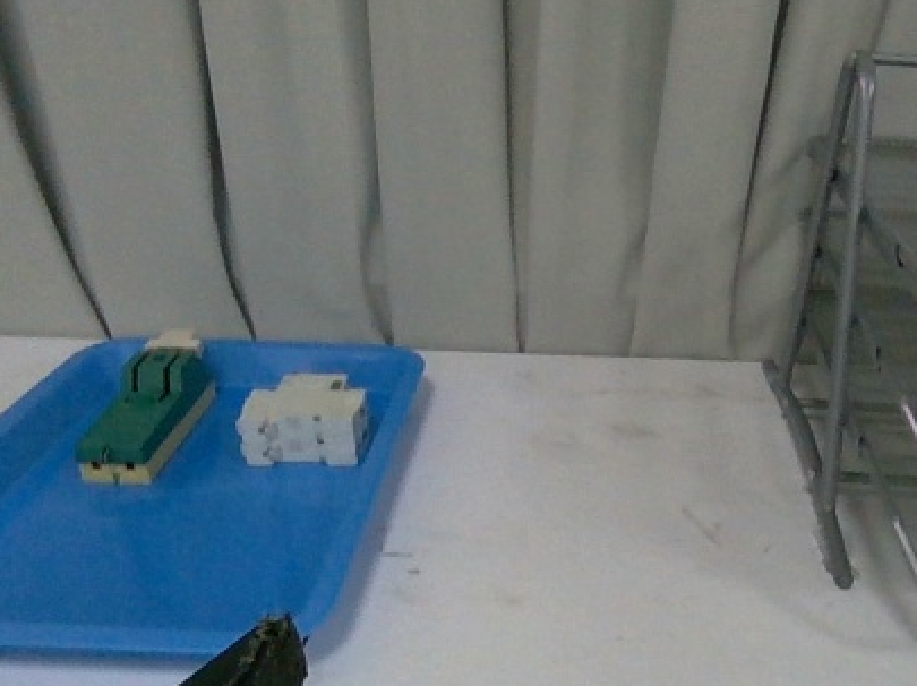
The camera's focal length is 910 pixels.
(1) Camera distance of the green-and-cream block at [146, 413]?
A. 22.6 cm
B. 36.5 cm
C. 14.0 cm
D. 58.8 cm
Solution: D. 58.8 cm
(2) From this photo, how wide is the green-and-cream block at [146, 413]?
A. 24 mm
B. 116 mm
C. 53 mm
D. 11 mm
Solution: C. 53 mm
